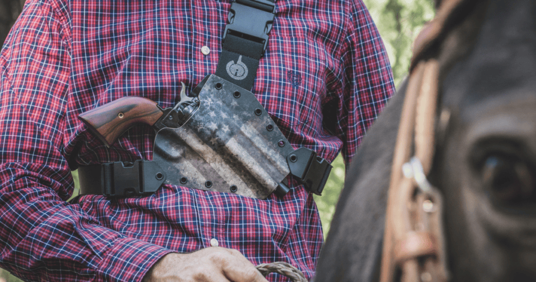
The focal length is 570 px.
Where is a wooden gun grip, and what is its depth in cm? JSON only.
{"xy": [120, 117], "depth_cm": 75.3}
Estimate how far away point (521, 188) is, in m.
0.333
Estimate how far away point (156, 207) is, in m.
0.755
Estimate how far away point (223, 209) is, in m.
0.771
